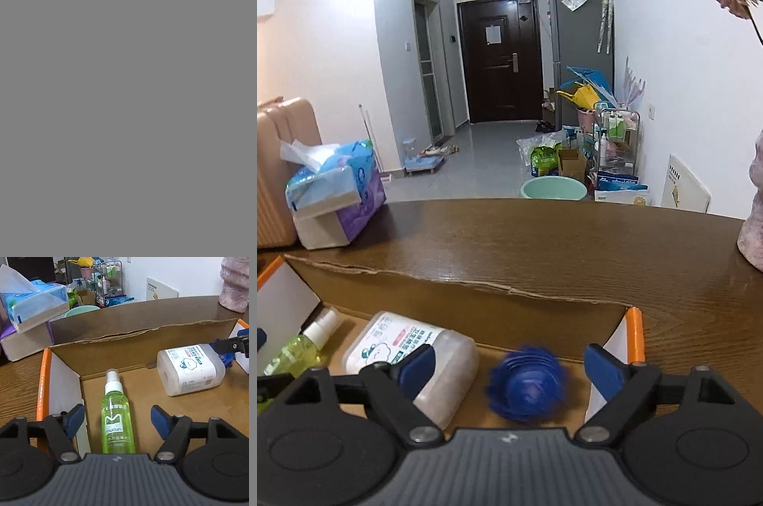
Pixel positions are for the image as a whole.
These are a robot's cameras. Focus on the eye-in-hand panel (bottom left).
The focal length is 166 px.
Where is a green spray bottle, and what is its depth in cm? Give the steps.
Location: (117, 417)
Opposite edges: (101, 412), (130, 411)
Apparent span = sqrt((130 - 101)**2 + (412 - 411)**2) = 29 px
Real span ~ 3.0 cm
Distance from the camera = focal length * real span / apparent span = 166 * 3.0 / 29 = 17.2 cm
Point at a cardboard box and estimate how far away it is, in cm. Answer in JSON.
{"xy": [163, 344], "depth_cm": 23.0}
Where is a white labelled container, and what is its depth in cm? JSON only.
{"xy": [190, 373], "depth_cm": 18.5}
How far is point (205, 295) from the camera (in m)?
0.776
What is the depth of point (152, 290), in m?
1.238
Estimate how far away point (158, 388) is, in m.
0.221
